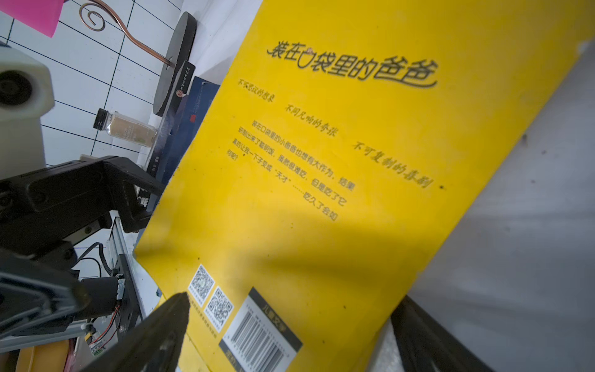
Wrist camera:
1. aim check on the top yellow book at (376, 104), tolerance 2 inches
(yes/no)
no
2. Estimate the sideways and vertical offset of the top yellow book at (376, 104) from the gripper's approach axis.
1.4 inches to the right; 3.1 inches up
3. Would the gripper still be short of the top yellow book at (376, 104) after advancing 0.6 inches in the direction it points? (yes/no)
yes
